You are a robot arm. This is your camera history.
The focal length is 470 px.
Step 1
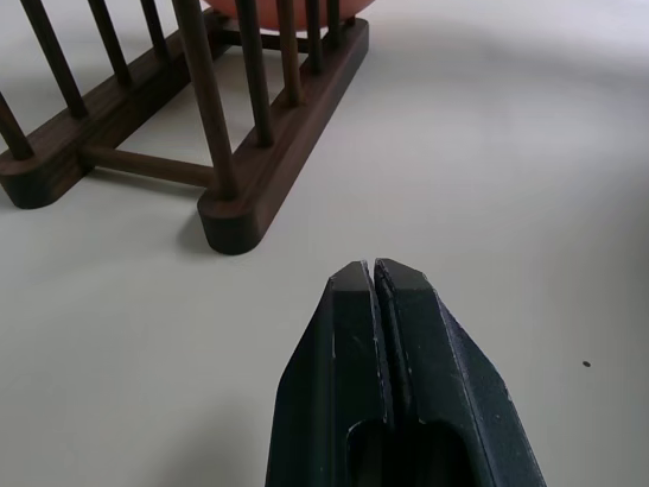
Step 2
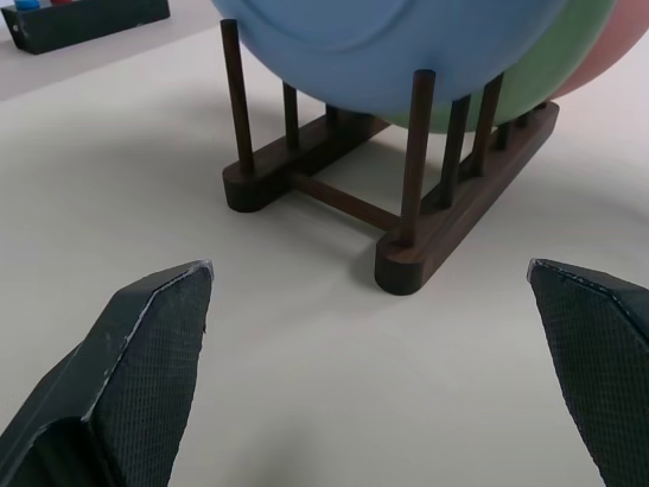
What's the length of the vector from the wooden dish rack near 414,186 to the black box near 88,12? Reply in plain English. 49.2 centimetres or so.
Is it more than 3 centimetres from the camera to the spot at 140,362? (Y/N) Y
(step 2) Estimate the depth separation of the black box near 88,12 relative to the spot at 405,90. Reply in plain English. I'd say 32.1 centimetres.
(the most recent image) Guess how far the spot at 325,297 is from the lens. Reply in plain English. 21.4 centimetres or so.
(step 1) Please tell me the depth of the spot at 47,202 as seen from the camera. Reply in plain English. Estimated at 22.6 centimetres.
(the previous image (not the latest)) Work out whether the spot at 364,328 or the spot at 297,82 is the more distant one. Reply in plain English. The spot at 297,82, by depth.
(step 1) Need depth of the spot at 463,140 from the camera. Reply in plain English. Maybe 25.1 centimetres.
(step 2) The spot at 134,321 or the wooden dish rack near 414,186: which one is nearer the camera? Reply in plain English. Going with the spot at 134,321.
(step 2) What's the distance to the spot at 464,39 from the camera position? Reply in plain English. 16.3 centimetres or so.
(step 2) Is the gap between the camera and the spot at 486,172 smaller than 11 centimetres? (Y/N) N
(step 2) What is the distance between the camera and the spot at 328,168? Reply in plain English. I'd estimate 30.3 centimetres.
